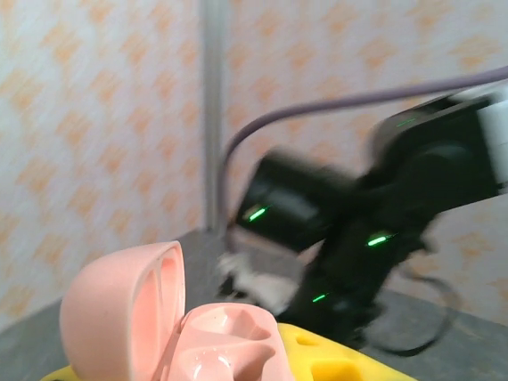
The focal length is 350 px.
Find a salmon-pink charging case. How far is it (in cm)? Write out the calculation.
Pixel: (214, 364)
Opposite edges: (61, 334), (278, 334)
Apparent size = 278 - 61 = 217 px
Real size ~ 4.0 cm
Distance = focal length * real size / apparent size = 350 * 4.0 / 217 = 6.5 cm
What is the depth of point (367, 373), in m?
0.065
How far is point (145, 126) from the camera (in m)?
0.685
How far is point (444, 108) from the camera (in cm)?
22.0
